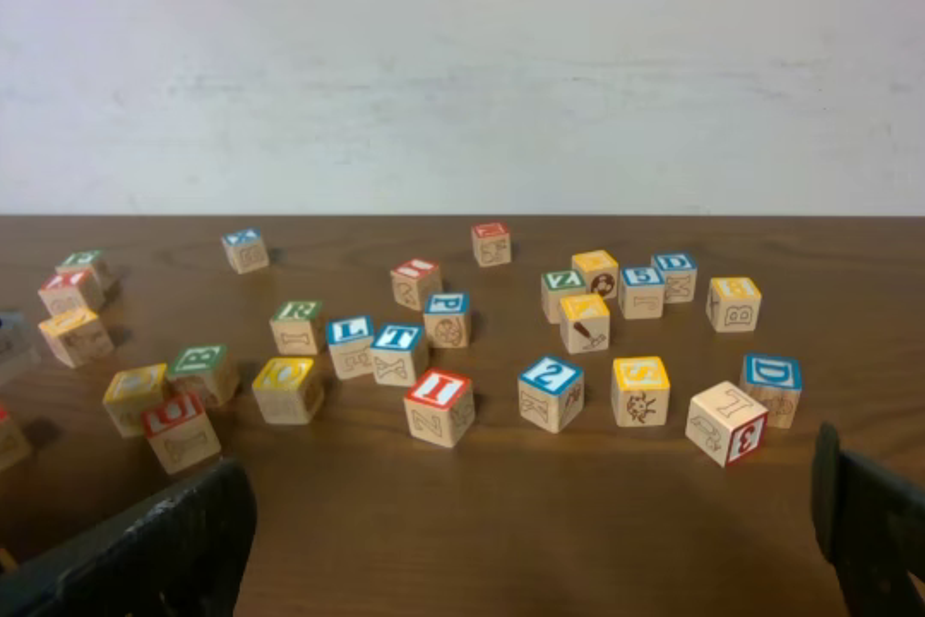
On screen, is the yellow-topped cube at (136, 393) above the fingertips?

yes

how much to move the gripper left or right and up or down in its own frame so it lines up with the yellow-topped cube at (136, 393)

23.6 centimetres to the left; 11.3 centimetres down

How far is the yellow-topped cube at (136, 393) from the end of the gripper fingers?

33.2 centimetres

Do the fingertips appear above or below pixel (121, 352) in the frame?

below

